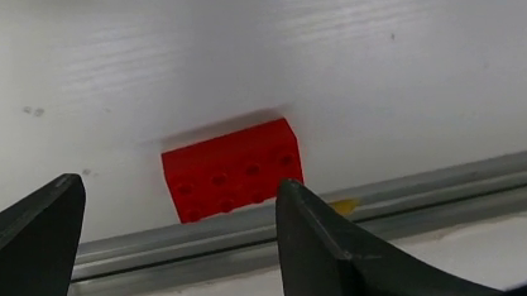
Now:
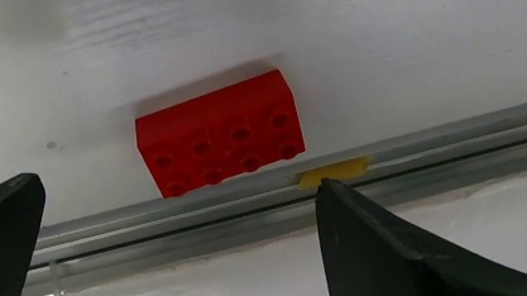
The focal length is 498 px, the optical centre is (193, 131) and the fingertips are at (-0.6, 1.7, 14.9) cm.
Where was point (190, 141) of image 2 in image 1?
[209, 173]
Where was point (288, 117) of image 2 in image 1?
[292, 157]
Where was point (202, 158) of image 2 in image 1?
[219, 189]
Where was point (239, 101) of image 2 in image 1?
[252, 142]
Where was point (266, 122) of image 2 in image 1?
[273, 161]
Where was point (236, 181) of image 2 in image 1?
[243, 212]
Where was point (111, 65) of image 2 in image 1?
[145, 105]
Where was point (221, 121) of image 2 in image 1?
[235, 158]
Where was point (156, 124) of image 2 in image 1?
[180, 158]
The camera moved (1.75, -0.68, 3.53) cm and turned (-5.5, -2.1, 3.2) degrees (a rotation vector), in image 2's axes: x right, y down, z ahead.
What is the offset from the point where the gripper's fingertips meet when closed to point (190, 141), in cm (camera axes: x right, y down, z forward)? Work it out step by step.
In image 1: (209, 173)
Lens distortion: small
Corrected for the turn = (209, 173) rotated by (5.5, 2.1, -3.2) degrees = (228, 124)
Shift in x = 228 - 190 = 38 px
Pixels from centre = 228 - 193 = 35 px
Depth = (focal length * move right - pixels from centre * move ahead) / shift = (498 * 1.75 - 35 * 3.53) / 38 = (871.5 - 123.55) / 38 = 747.95 / 38 = 19.7 cm
Right of the camera = (x - centre x) * depth / focal length = (190 - 193) * 19.7 / 498 = -0.1 cm
Down from the camera = (y - centre y) * depth / focal length = (141 - 131) * 19.7 / 498 = 0.4 cm
From the fingertips = (right, down, depth) - fingertips = (-0.1, 0.4, 19.7) - (-0.6, 1.7, 14.9) = (0.5, -1.3, 4.8) cm
Between the fingers? no
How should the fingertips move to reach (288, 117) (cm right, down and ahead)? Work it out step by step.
In image 1: (292, 157)
Lens distortion: small
Corrected for the turn = (292, 157) rotated by (5.5, 2.1, -3.2) degrees = (311, 103)
Shift in x = 311 - 288 = 23 px
Pixels from centre = 311 - 193 = 118 px
Depth = (focal length * move right - pixels from centre * move ahead) / shift = (498 * 1.75 - 118 * 3.53) / 23 = (871.5 - 416.54) / 23 = 454.96 / 23 = 19.8 cm
Right of the camera = (x - centre x) * depth / focal length = (288 - 193) * 19.8 / 498 = 3.8 cm
Down from the camera = (y - centre y) * depth / focal length = (117 - 131) * 19.8 / 498 = -0.6 cm
From the fingertips = (right, down, depth) - fingertips = (3.8, -0.6, 19.8) - (-0.6, 1.7, 14.9) = (4.4, -2.3, 4.9) cm
Between the fingers? no
